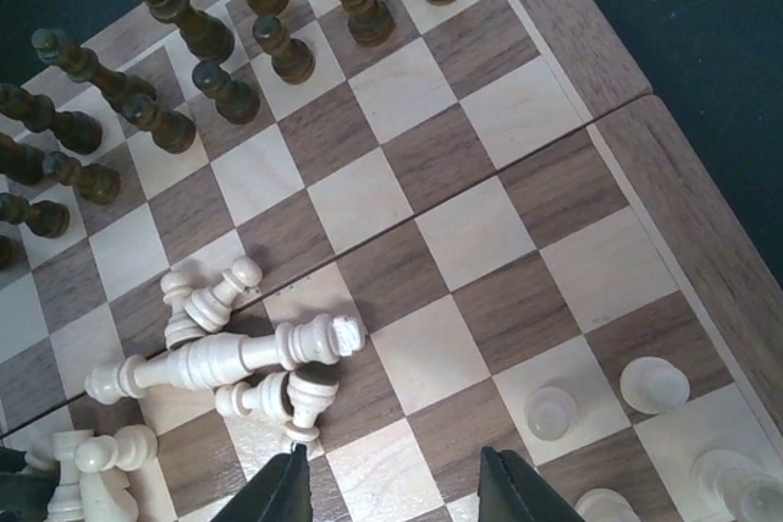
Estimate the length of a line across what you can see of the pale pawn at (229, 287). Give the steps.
True size: about 2.8 cm
Edges: (195, 322), (254, 263)
Size in the image = sqrt((254 - 195)^2 + (322 - 263)^2) = 83 px
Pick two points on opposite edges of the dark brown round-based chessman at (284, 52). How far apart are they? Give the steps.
True size: about 2.7 cm
Edges: (254, 22), (308, 76)
Size in the image = sqrt((308 - 254)^2 + (76 - 22)^2) = 76 px
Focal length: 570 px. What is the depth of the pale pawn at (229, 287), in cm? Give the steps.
Distance from the camera = focal length * true size / size in the image = 570 * 2.8 / 83 = 19.2 cm
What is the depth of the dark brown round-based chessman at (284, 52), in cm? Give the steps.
Distance from the camera = focal length * true size / size in the image = 570 * 2.7 / 76 = 20.2 cm
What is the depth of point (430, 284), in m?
0.186
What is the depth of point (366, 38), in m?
0.200
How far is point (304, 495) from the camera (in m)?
0.092
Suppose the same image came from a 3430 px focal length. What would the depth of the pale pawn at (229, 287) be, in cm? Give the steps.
Distance from the camera = focal length * true size / size in the image = 3430 * 2.8 / 83 = 115.7 cm
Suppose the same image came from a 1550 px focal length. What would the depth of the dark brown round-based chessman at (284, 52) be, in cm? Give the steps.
Distance from the camera = focal length * true size / size in the image = 1550 * 2.7 / 76 = 55.1 cm
